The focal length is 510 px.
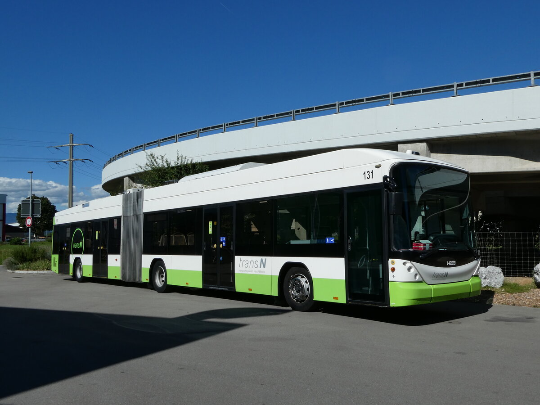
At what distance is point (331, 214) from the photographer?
382 inches

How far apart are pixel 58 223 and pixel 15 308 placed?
36.0 ft

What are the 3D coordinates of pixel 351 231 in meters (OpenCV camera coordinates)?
(1.50, 0.54, 9.27)

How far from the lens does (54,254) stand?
72.7ft

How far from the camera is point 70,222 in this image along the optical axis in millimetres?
20922

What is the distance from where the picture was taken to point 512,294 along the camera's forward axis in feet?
41.8

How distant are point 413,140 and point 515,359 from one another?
1253cm

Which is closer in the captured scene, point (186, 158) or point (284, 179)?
point (284, 179)

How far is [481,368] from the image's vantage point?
5863mm

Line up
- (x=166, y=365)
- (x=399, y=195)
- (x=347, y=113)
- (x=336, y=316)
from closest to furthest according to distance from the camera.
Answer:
(x=166, y=365) → (x=399, y=195) → (x=336, y=316) → (x=347, y=113)

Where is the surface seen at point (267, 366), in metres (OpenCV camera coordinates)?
(-0.02, 1.94, 5.98)

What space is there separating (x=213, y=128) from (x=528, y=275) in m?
14.8

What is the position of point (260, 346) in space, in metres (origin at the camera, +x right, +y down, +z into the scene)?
(-0.14, 2.03, 7.13)

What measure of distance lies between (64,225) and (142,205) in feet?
23.4

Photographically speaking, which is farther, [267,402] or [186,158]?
[186,158]

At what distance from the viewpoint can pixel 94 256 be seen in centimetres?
1877

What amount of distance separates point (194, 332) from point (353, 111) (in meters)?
12.9

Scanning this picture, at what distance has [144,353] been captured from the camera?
22.2ft

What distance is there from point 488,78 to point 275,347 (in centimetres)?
1325

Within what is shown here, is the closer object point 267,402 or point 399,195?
point 267,402

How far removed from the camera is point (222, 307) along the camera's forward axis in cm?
1135

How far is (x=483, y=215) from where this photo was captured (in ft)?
105

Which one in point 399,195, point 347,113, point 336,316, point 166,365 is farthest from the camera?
point 347,113
